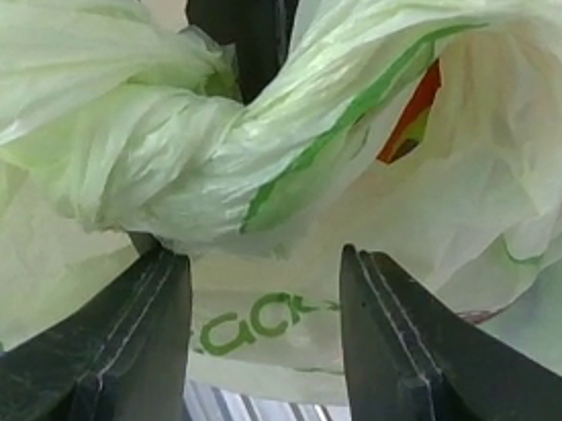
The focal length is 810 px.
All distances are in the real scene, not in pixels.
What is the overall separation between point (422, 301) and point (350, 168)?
0.105 feet

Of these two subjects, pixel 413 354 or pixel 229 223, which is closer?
pixel 413 354

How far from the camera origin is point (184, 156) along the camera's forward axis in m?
0.121

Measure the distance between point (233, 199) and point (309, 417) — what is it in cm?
27.0

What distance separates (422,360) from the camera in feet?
0.299

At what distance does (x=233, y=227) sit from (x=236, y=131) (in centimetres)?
1.7

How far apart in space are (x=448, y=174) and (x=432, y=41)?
43 mm

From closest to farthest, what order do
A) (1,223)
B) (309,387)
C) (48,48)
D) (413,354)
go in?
(413,354), (48,48), (1,223), (309,387)

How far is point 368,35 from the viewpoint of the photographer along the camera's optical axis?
11.6 cm

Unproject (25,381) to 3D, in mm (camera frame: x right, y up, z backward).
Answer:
(-26, -17, -84)

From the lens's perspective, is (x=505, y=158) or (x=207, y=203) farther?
(x=505, y=158)

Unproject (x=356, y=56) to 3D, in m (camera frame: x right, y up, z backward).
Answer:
(0.011, 0.023, -0.117)

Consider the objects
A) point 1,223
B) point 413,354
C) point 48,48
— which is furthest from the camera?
point 1,223

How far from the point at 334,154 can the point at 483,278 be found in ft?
0.193

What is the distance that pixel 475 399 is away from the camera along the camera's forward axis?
7.6cm

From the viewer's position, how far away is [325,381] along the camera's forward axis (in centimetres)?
18.0

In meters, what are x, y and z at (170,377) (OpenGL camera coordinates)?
(-0.018, -0.027, -0.135)

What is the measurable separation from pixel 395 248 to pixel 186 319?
0.045m

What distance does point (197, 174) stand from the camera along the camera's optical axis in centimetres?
12.4

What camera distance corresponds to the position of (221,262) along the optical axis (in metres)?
0.155

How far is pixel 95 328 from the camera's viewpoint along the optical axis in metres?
0.101

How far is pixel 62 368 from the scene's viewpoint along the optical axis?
0.087 meters

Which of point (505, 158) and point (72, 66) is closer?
point (72, 66)
